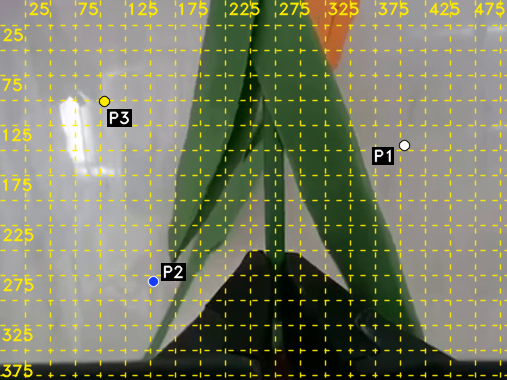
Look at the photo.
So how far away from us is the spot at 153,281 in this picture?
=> Approx. 0.211 m
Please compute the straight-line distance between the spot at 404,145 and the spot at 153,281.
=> Approx. 0.141 m
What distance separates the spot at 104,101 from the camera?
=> Approx. 0.195 m
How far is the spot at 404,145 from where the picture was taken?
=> Approx. 0.215 m
